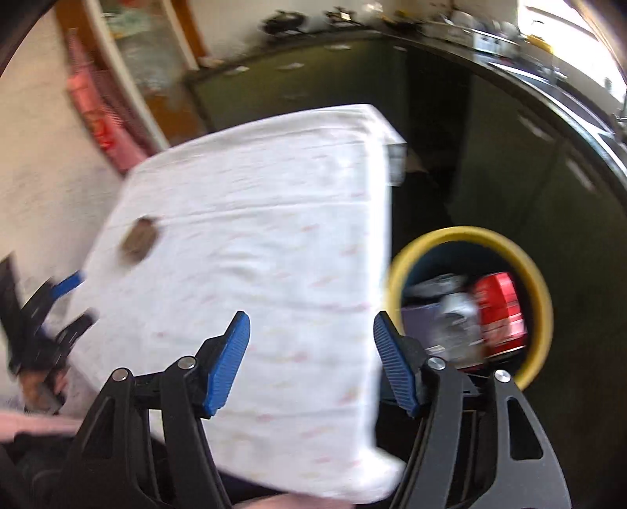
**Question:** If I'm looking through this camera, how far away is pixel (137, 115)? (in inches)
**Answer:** 30.8 inches or so.

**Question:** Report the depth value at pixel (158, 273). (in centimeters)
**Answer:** 29.3 centimeters from the camera.

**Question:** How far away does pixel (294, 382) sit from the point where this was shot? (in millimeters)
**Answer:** Looks like 187 millimeters.

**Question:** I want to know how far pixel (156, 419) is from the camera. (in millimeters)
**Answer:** Estimated at 179 millimeters.

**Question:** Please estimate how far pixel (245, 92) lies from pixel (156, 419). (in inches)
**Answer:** Close to 65.8 inches.

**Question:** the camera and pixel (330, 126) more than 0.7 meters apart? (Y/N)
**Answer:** N

